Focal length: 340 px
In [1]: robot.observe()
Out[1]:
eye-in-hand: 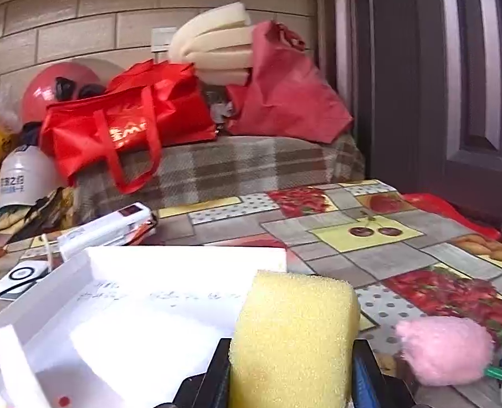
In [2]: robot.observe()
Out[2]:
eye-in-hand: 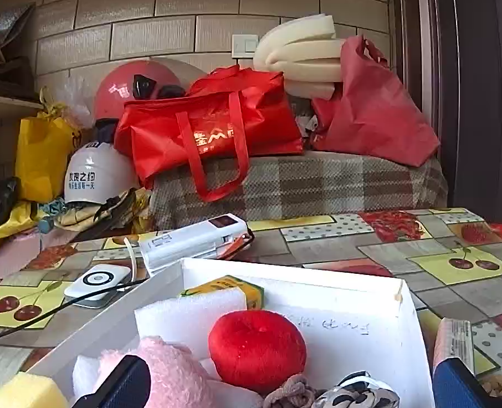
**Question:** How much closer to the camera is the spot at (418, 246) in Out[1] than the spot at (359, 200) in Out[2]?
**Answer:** 0.345 meters

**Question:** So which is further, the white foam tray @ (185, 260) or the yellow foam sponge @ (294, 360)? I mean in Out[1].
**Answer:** the white foam tray

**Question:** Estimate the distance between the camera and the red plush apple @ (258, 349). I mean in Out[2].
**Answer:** about 0.203 meters

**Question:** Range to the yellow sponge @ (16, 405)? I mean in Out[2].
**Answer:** about 0.126 meters

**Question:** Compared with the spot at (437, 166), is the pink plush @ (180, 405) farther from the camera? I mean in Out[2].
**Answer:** nope

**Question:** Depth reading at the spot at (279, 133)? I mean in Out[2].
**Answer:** about 0.775 meters

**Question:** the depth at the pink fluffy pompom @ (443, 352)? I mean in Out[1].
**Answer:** about 0.180 meters

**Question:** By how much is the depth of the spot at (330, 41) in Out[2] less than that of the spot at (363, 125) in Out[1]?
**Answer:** 0.141 meters

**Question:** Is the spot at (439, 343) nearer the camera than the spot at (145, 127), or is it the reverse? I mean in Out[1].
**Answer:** the spot at (439, 343)

